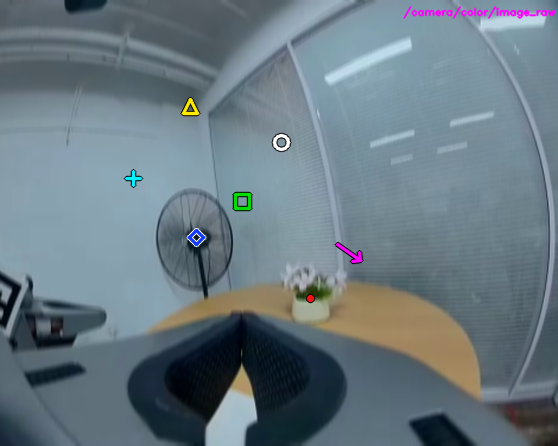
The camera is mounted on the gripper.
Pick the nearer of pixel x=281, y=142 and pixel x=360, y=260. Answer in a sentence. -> When pixel x=281, y=142 and pixel x=360, y=260 are compared by distance to the camera, the closer is pixel x=360, y=260.
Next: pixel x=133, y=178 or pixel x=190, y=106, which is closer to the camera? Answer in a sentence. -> Of pixel x=133, y=178 and pixel x=190, y=106, the shallower in depth is pixel x=133, y=178.
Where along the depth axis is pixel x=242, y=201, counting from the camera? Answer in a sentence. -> The estimated depth of pixel x=242, y=201 from the camera is 1.46 m.
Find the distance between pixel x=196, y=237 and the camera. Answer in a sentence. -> The depth of pixel x=196, y=237 is 1.31 m.
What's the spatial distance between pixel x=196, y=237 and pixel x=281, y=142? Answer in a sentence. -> Between pixel x=196, y=237 and pixel x=281, y=142, the distance is 0.97 m.
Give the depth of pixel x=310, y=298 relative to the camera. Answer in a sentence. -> The camera sees pixel x=310, y=298 at a depth of 0.57 m.
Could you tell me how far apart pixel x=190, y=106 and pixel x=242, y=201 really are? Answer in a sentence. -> From pixel x=190, y=106 to pixel x=242, y=201 it is 1.49 m.
